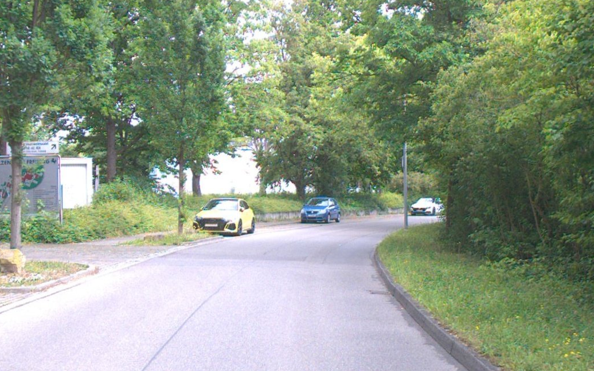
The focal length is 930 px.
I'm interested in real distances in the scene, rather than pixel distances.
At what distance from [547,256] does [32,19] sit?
10.00 m

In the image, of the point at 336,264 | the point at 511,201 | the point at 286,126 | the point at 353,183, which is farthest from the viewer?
the point at 353,183

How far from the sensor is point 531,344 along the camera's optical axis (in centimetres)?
838

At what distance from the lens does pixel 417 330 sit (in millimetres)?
11368

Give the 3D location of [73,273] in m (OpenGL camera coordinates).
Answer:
(-4.23, -1.59, -17.39)

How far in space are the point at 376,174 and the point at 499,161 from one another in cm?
5709

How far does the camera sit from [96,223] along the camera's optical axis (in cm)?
3252

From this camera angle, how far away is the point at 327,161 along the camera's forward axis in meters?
72.1

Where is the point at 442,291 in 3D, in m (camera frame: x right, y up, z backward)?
(2.03, -1.41, -12.99)

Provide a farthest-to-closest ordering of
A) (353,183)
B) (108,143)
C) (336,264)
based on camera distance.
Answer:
(353,183), (108,143), (336,264)

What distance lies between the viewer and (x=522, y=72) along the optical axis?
14.2 m

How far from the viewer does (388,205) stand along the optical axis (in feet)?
246

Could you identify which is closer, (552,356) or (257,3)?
(552,356)

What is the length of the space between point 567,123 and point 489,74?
18.5 ft

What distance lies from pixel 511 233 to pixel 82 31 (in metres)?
9.47

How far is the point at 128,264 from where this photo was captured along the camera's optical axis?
20.9 m

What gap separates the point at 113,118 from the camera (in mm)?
42340

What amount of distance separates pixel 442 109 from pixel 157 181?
35.5m

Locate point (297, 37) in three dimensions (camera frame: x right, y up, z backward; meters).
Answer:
(0.04, 9.32, -61.31)

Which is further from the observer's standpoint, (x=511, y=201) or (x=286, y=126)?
(x=286, y=126)

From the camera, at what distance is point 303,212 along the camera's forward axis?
53.9m

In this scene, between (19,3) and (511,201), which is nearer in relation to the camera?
(19,3)

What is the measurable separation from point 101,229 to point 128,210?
4743mm
